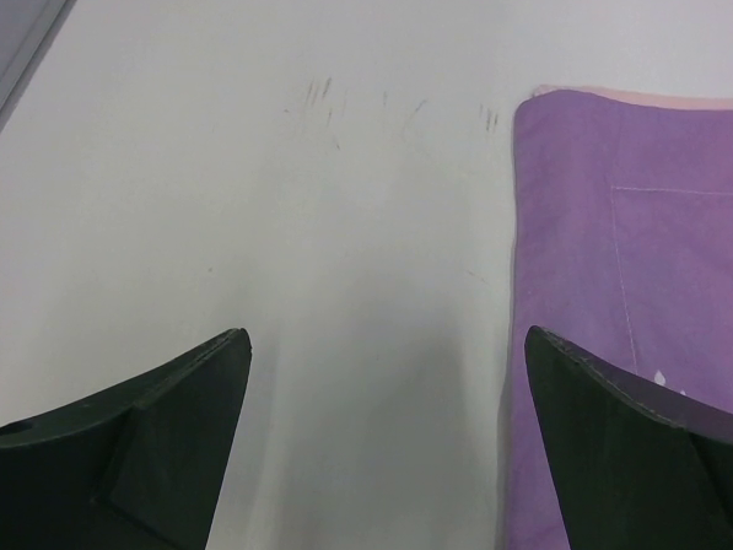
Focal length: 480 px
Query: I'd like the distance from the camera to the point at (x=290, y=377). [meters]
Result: Approximately 0.192 meters
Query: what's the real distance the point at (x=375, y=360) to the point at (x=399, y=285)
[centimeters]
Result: Approximately 3.5 centimeters
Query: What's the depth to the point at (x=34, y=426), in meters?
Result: Approximately 0.077 meters
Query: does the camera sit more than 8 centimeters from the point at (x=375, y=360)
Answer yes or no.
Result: Yes
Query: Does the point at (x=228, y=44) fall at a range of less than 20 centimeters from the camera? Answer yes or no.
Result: No
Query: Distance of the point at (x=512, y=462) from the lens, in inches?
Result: Approximately 6.8 inches
